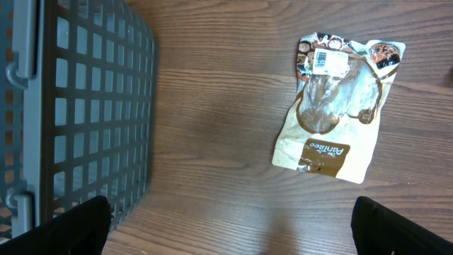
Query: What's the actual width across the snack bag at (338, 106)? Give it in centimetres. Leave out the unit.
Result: 13.3
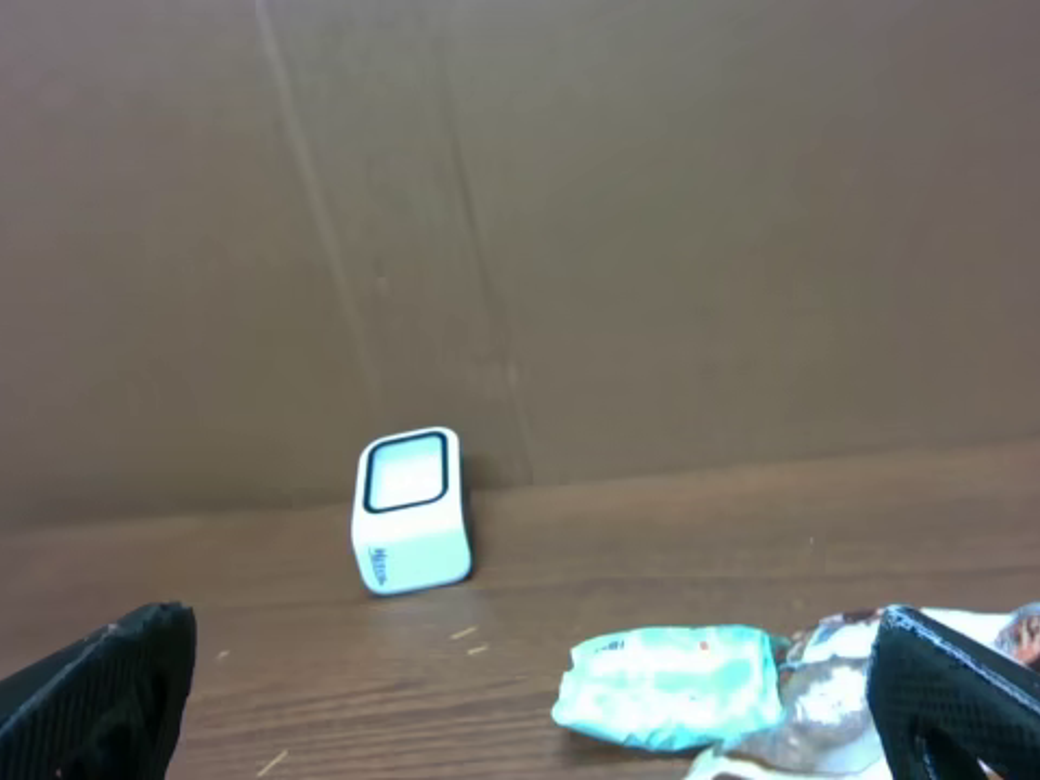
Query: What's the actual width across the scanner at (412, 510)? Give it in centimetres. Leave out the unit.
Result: 9.2
